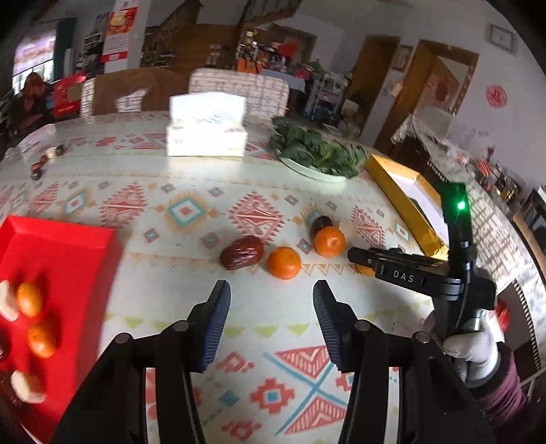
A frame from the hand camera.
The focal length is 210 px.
The red date at pixel (241, 256): how wide? Use centimetres. Leave out the unit. Answer: 2.8
If I drew a straight line from the tissue box at pixel (208, 135) to the red date at pixel (241, 256), how long would it be? Use centimetres. Leave out the unit. Answer: 23.2
Order the tissue box at pixel (208, 135) and the red date at pixel (241, 256) by distance to the camera: which is closest? Answer: red date
From end to end, how long is the red date at pixel (241, 256)? Use centimetres. Leave out the unit. Answer: 4.8
